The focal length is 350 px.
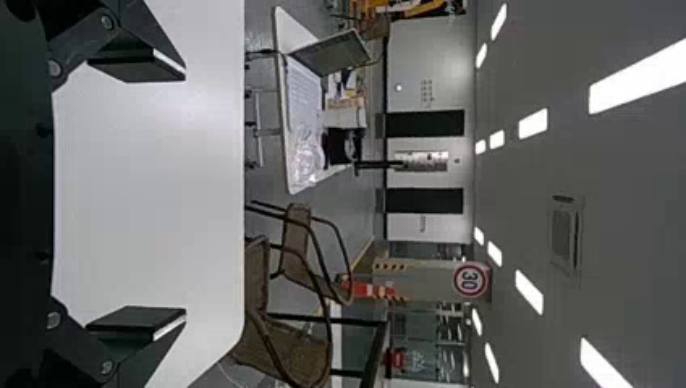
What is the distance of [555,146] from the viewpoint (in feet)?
13.639

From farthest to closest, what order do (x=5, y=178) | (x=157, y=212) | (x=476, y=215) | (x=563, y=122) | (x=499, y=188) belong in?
(x=476, y=215) > (x=499, y=188) > (x=563, y=122) > (x=157, y=212) > (x=5, y=178)

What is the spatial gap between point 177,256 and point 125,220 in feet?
0.341

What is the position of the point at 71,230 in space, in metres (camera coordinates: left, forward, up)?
(0.267, 0.336, -0.037)

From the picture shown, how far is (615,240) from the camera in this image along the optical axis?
2.876 m

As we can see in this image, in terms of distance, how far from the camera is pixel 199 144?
0.523m

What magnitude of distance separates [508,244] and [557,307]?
2263 millimetres

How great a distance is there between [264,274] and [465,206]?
9163 mm

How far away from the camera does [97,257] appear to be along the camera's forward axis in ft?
1.193

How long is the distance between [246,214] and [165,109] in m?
2.078

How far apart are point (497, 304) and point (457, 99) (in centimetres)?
571.4

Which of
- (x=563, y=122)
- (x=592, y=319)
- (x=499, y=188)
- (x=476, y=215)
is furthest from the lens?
(x=476, y=215)

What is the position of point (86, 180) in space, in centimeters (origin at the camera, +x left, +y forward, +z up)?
(26.3, 35.0, 1.2)

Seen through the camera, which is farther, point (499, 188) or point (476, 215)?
point (476, 215)

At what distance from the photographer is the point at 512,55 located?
624.0cm

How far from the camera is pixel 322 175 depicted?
1558 mm

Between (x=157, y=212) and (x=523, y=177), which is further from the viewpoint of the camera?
(x=523, y=177)

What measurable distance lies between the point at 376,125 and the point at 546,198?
6.347 metres

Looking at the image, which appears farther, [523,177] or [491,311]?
[491,311]

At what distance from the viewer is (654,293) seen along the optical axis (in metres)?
2.404

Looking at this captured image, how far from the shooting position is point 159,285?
44.9 centimetres

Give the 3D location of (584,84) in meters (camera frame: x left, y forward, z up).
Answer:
(-2.356, 3.473, 1.075)

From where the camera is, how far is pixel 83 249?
0.347m
